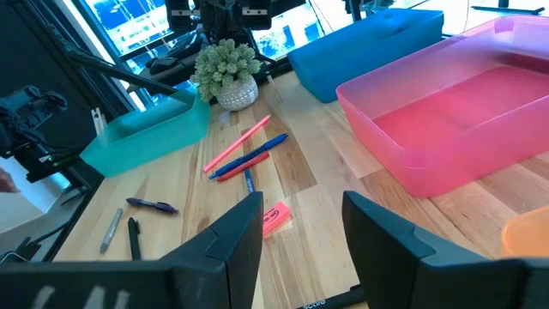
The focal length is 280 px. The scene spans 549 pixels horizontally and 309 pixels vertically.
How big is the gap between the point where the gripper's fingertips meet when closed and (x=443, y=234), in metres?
0.18

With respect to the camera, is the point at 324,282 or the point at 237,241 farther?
the point at 324,282

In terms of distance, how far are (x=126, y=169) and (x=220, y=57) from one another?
304 millimetres

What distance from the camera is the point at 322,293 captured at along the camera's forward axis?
0.23m

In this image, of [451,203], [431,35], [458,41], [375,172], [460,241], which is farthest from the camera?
[431,35]

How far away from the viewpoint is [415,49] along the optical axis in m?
0.48

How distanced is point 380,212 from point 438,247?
2.3 centimetres

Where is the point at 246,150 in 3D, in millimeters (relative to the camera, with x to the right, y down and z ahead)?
(-55, -8, 467)

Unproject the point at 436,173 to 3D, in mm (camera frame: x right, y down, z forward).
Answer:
(138, 16, 245)

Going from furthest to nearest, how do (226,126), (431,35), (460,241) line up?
(226,126), (431,35), (460,241)

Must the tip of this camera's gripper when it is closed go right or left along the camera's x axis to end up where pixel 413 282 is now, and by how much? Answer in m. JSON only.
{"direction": "right", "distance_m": 0.019}

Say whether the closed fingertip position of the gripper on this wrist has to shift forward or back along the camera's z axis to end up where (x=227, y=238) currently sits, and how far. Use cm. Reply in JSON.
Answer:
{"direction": "back", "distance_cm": 4.1}

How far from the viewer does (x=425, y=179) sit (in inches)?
9.78

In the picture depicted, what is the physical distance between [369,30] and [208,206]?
52.0cm

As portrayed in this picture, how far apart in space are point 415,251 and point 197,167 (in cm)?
45.1

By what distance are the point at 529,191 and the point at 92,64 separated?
31.23 inches

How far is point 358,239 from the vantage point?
0.09m

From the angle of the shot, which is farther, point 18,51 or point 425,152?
point 18,51

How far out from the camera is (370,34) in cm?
62.6

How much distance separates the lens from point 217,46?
0.56 metres

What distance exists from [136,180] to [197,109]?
0.18 metres

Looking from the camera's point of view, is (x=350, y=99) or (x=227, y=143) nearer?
(x=350, y=99)

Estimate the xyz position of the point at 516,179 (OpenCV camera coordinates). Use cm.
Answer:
(21.4, 2.2, 24.8)

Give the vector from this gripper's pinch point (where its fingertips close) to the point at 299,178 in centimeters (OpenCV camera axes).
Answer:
(1.5, 1.2, 25.0)

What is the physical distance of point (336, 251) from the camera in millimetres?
257

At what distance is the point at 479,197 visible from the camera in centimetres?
24.8

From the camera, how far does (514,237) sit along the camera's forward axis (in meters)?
0.15
